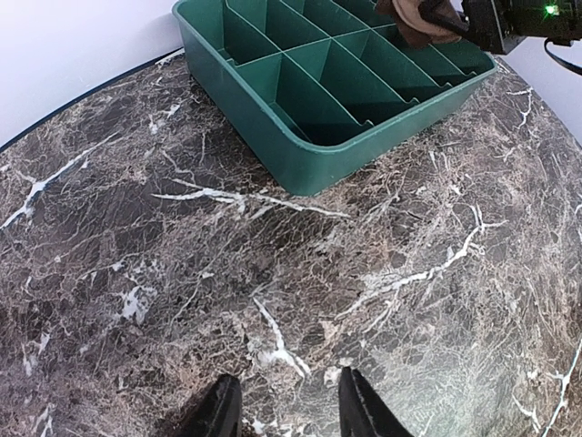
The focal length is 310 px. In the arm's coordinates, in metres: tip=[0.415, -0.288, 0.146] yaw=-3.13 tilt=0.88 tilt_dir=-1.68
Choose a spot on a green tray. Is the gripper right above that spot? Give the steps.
Green tray: at (285, 81)
Where the gripper would land: (264, 370)
Offset right in the picture ≈ 0.013 m
Offset up in the picture ≈ 0.238 m
Picture right, in the arm's axes = (cos(yaw), sin(yaw)) = (cos(-3.13), sin(-3.13)) = (-1.000, -0.012)
Picture up, in the arm's axes = (-sin(yaw), cos(yaw)) = (0.012, -1.000)
Move = offset right × picture right + offset up × picture up = 0.013 × (-1.000, -0.012) + 0.238 × (0.012, -1.000) = (-0.010, -0.238) m
Goal = tip + move = (0.415, -0.288) + (-0.010, -0.238) = (0.405, -0.526) m
Length of the move = √((-0.010)² + (-0.238)²) = 0.238 m
Lined up (within 0.02 m)? 0.238 ≥ 0.02, so no
